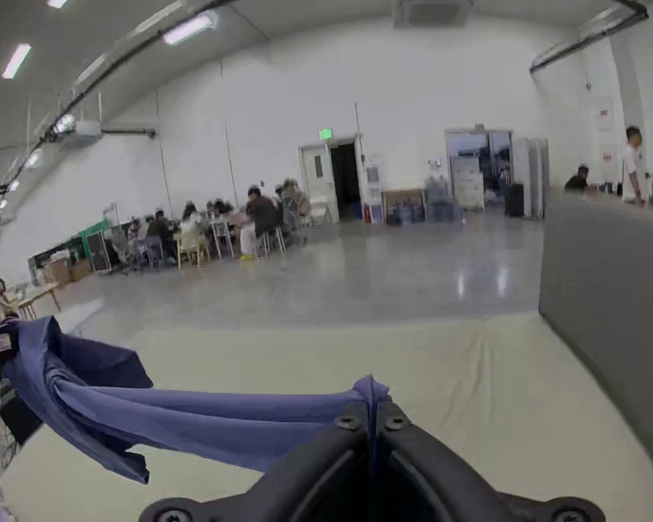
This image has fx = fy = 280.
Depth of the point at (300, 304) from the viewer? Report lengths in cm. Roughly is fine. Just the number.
292
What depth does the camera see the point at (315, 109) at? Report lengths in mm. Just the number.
6297
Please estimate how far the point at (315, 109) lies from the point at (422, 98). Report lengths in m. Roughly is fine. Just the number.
2.54
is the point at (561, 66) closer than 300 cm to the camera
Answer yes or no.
No.
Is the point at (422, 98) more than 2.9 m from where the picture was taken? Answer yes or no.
Yes.
